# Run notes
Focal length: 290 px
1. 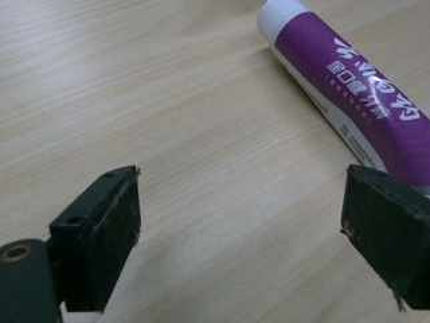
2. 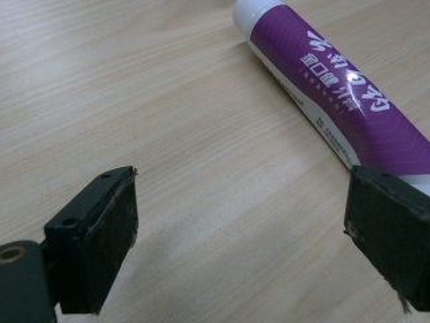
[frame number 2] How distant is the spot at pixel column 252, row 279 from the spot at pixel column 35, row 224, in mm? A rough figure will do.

Just about 88 millimeters.

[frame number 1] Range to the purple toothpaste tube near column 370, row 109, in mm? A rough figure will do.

Looks like 127 millimeters.

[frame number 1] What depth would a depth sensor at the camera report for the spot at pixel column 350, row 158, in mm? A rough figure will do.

Close to 145 millimeters.

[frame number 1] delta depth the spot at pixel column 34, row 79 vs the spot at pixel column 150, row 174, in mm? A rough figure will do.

It's 30 millimeters deeper.

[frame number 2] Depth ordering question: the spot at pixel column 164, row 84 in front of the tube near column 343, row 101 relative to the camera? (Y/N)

N

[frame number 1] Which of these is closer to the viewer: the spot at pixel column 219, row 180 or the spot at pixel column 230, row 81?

Looks like the spot at pixel column 219, row 180.

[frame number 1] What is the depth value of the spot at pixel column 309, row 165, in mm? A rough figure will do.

Somewhere near 141 millimeters.

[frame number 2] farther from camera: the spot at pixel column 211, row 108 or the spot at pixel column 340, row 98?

That's the spot at pixel column 211, row 108.

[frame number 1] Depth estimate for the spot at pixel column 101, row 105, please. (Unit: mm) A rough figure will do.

I'd say 154 millimeters.

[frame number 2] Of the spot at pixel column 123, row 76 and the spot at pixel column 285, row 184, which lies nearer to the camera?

The spot at pixel column 285, row 184 is the nearer one.

